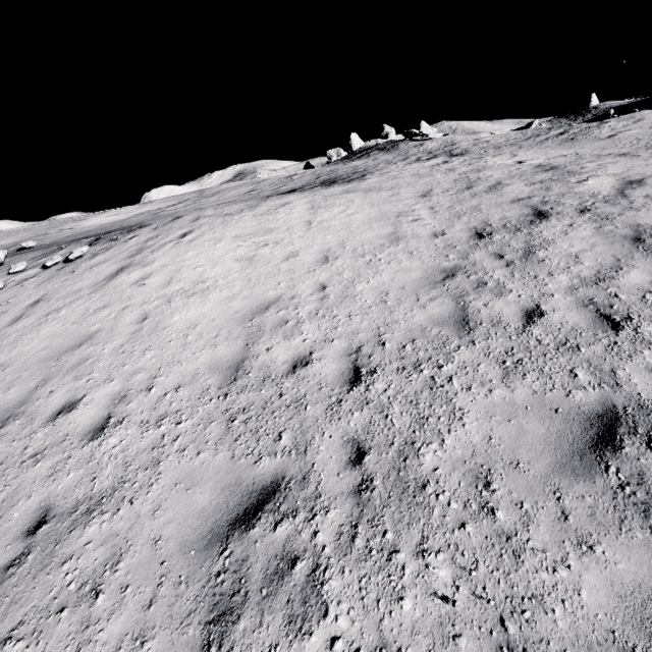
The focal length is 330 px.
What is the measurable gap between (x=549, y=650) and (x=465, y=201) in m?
11.5

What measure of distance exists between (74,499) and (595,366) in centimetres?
724

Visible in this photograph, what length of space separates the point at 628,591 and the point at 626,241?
285 inches

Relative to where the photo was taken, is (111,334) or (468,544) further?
(111,334)

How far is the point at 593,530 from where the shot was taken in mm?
3006

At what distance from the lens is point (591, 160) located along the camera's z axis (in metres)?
14.8

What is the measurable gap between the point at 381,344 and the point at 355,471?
2339mm

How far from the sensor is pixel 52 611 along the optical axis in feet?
10.8

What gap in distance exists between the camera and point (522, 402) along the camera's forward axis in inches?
167

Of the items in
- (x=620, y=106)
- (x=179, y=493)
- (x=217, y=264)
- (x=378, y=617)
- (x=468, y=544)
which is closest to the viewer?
(x=378, y=617)

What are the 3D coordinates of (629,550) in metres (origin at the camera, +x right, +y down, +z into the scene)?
(2.64, 1.96, 2.84)

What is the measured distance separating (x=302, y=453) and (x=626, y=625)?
10.5 ft

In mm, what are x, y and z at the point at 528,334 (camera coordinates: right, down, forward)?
(3252, 139, 5242)

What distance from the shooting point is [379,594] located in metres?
2.94

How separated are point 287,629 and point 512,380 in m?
3.89

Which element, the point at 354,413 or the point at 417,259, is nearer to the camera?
the point at 354,413

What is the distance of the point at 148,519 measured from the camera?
3.90 metres

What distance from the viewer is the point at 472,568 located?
9.72 ft

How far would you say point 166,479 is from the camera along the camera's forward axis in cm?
429

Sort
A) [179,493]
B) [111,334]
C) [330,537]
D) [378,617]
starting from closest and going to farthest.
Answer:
1. [378,617]
2. [330,537]
3. [179,493]
4. [111,334]

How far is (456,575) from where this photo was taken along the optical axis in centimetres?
295

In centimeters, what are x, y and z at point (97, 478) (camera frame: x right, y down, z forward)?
(-316, 210, 450)
